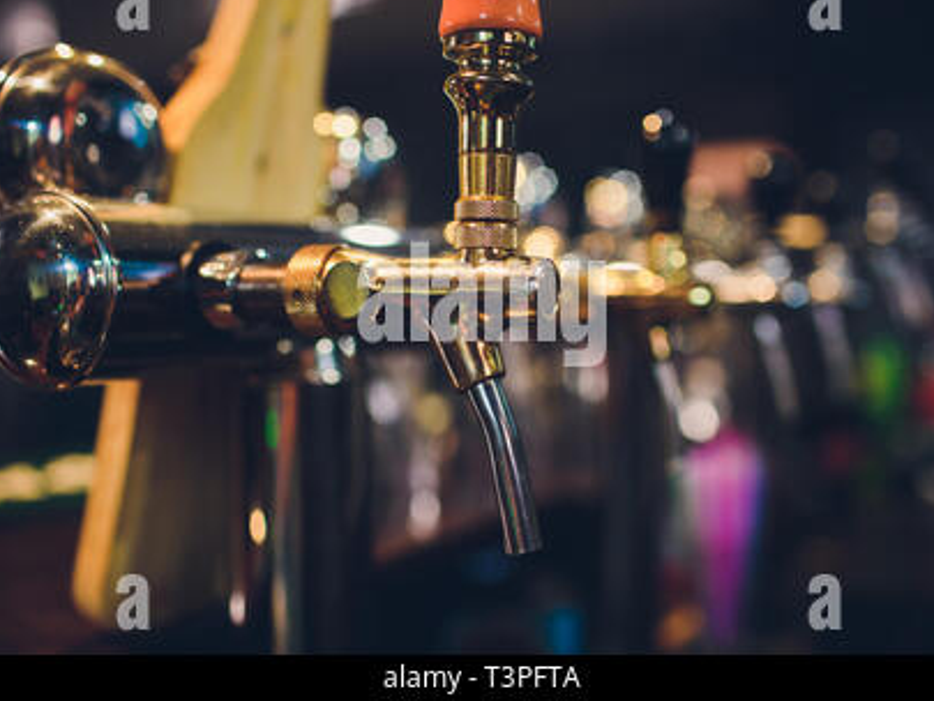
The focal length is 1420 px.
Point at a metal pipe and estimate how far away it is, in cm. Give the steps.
Position in the image: (506, 466)
Edges: (487, 379), (526, 552)
Span in pixels = √((526 − 487)² + (552 − 379)²) = 177 px
Real span ≈ 7.2 cm
Depth = focal length × real span / span in pixels = 1420 × 7.2 / 177 = 57.8 cm
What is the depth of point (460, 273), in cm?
58.4
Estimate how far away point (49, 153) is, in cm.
66.3
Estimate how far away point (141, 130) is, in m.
0.699
